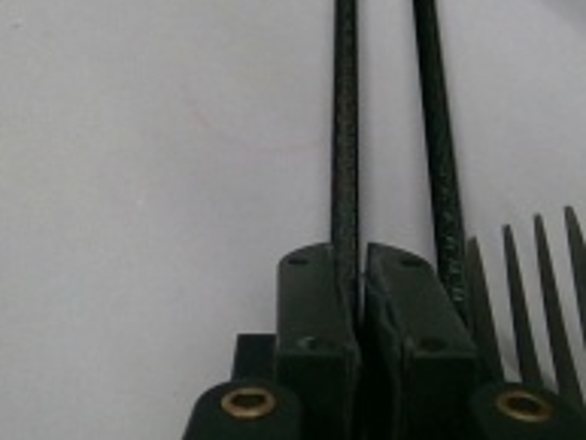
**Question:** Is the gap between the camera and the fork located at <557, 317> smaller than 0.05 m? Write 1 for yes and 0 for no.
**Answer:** 0

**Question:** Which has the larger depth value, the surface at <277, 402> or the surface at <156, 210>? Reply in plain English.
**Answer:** The farther one is the surface at <156, 210>.

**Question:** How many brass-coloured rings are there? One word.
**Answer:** Two

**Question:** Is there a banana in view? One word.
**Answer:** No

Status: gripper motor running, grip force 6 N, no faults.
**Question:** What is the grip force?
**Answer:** The grip force is 6 N.

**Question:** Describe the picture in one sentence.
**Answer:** A black gripper is over a pale, plain surface, with long dark rods above it and the tines of a fork at the right edge.

